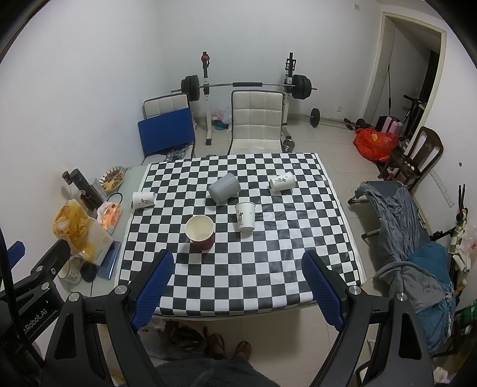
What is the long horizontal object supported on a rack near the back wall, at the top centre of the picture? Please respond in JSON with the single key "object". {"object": "barbell"}
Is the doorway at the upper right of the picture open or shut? Open
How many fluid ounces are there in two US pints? There are 32 US fluid ounces in two US pints.
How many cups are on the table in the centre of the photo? There are five cups on the table.
Looking at the white printed cup located at <245, 216>, how wide is it, in centimetres? Tell me briefly. Just about 6.3 cm.
